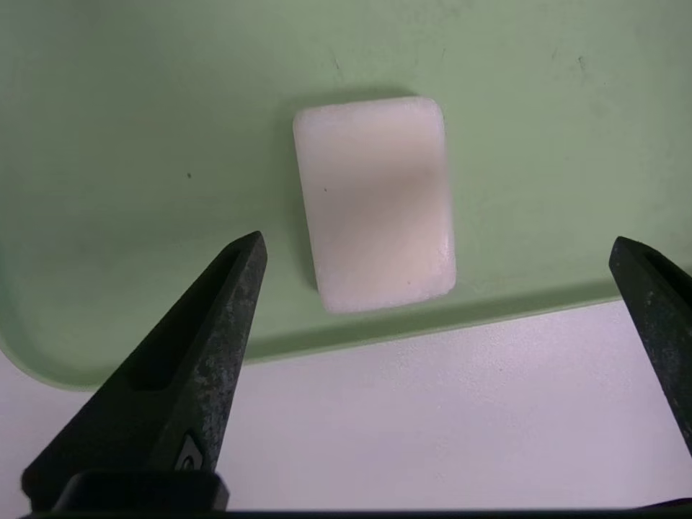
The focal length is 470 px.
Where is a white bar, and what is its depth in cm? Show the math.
Position in the image: (377, 205)
Edge pixels: (364, 101), (393, 307)
Span in the image = √((393 − 364)² + (307 − 101)²) = 208 px
Physical span ≈ 8.4 cm
Distance = focal length × physical span / span in the image = 470 × 8.4 / 208 = 19.0 cm
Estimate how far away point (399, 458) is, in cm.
24.7
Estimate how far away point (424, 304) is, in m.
0.23
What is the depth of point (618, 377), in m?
0.26
